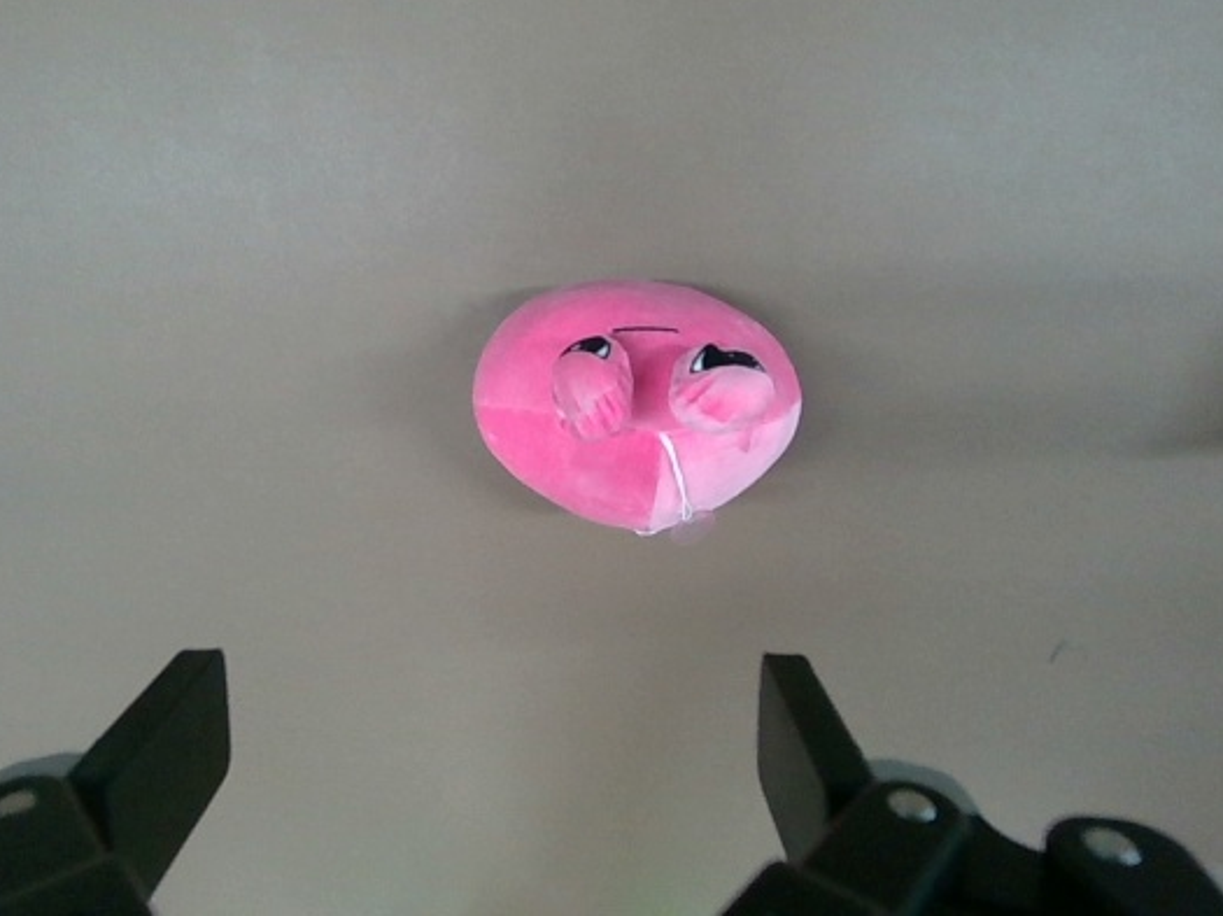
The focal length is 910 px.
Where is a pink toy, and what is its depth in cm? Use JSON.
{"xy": [639, 404], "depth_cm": 47.0}
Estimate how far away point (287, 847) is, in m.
0.678
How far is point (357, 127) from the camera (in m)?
0.589
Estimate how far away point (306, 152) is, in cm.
59.2
